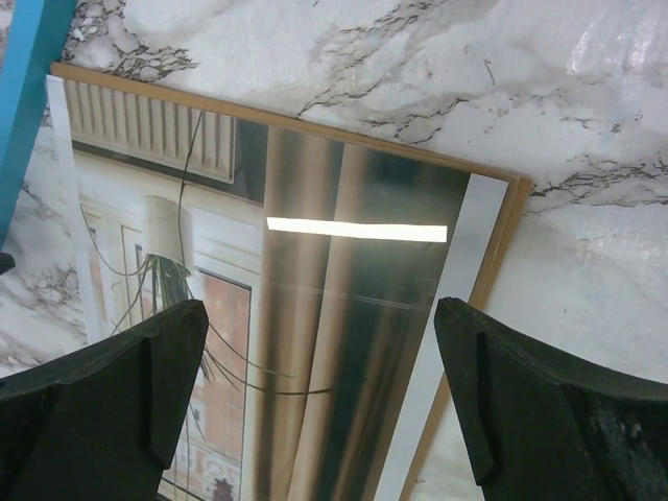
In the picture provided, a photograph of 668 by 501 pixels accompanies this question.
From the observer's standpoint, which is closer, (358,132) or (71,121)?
(358,132)

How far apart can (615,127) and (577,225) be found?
44 mm

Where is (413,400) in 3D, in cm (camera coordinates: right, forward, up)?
(4.8, 25.4, -9.2)

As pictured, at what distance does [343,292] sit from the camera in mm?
244

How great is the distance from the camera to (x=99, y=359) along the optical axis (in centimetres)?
8.9

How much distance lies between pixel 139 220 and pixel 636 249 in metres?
0.294

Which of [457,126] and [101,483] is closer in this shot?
[101,483]

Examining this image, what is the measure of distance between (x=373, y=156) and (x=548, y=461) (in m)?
0.161

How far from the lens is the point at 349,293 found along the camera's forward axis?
0.795 ft

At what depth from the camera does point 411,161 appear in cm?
20.1

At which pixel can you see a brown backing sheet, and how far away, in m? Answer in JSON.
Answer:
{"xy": [495, 251], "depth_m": 0.201}

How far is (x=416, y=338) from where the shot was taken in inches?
9.31

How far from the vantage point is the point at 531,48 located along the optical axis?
168mm

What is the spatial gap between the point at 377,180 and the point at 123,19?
181mm

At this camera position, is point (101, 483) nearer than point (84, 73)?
Yes

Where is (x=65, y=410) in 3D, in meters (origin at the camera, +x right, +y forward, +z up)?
(-0.048, 0.072, -0.028)

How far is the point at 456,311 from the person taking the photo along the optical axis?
0.128m

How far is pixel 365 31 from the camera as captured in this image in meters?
0.191
